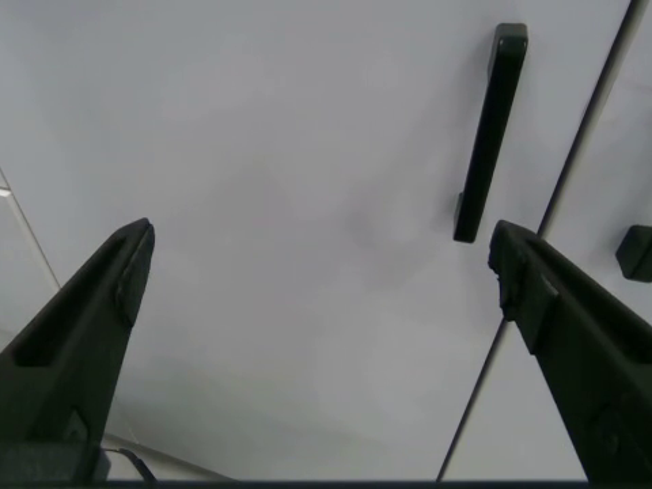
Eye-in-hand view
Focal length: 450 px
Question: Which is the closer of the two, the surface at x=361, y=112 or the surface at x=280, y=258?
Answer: The surface at x=361, y=112.

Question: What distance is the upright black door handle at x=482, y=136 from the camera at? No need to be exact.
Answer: 180 millimeters.

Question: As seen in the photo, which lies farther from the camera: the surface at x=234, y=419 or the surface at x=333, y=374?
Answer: The surface at x=234, y=419.

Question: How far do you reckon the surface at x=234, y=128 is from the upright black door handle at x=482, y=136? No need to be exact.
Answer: 123 millimeters.

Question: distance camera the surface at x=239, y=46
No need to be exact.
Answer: 203 millimeters.

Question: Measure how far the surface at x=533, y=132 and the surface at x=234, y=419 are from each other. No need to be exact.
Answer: 365 millimeters.

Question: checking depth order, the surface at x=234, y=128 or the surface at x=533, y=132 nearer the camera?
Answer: The surface at x=533, y=132.

